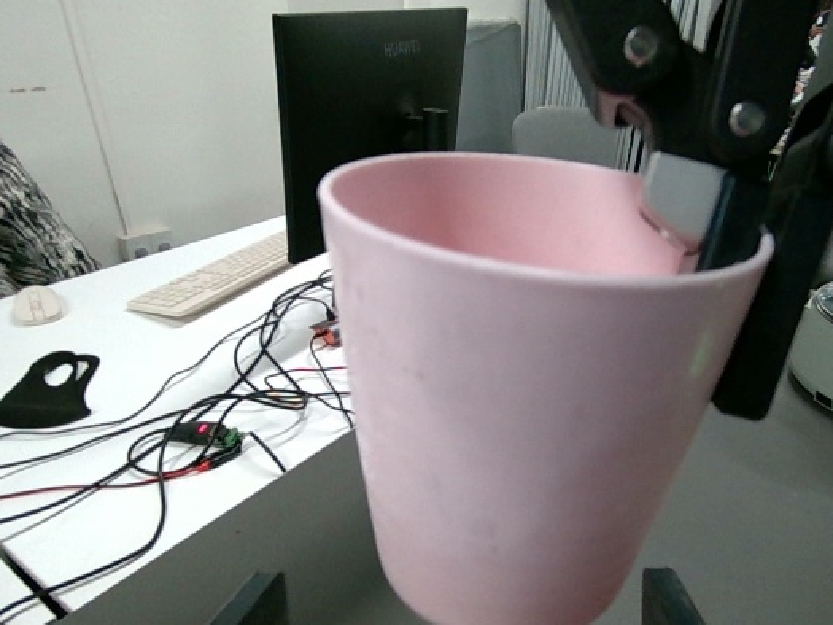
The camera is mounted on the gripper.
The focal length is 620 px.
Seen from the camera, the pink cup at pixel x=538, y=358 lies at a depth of 114 millimeters.
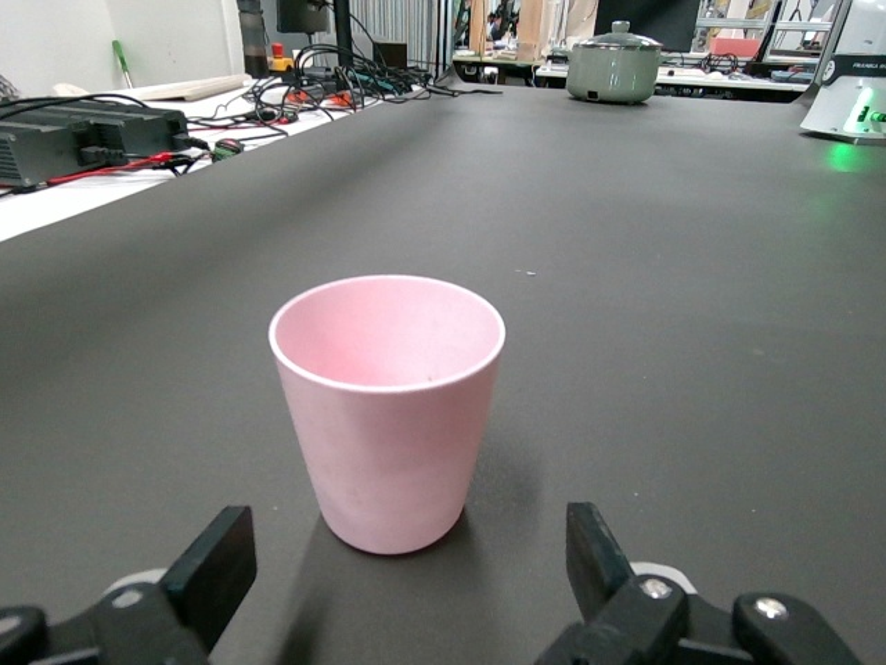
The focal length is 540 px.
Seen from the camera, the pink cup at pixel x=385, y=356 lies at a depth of 219 millimeters.
